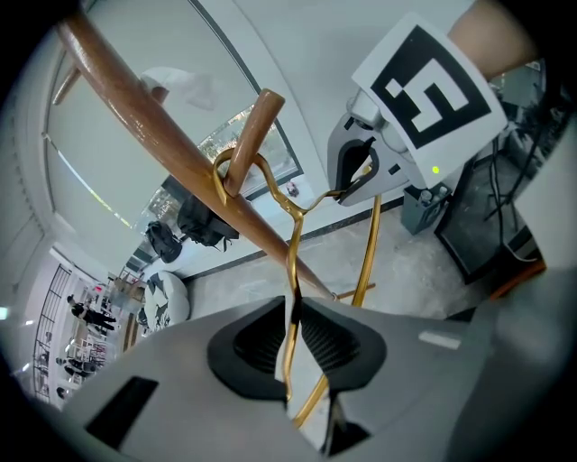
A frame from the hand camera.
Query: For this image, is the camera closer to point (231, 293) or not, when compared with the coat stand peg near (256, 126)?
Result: No
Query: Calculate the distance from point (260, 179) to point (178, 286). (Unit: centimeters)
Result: Approximately 140.2 centimeters
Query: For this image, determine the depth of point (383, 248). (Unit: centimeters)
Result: Approximately 76.6 centimeters
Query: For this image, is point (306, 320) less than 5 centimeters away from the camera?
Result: No
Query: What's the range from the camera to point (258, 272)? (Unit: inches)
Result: Approximately 43.8 inches
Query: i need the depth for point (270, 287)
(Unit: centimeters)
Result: Approximately 98.3 centimeters
